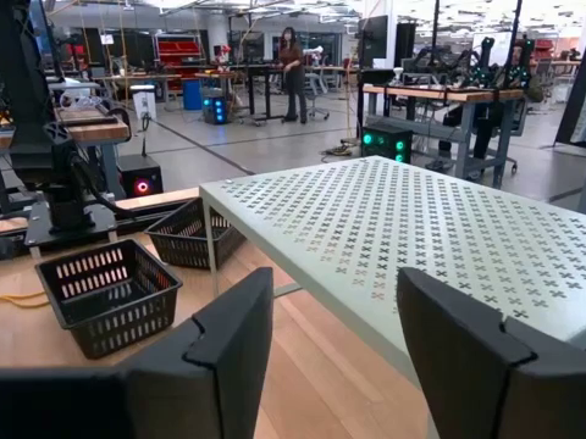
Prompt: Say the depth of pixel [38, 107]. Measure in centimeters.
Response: 54.8 centimeters.

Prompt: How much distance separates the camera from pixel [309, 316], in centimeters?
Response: 44.3 centimeters.

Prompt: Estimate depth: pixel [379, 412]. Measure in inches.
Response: 12.6 inches.

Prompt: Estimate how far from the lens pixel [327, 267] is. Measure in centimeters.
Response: 23.3 centimeters.

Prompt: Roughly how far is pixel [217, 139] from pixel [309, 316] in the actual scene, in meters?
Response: 4.413 meters.

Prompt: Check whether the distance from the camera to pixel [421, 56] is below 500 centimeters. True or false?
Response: True.

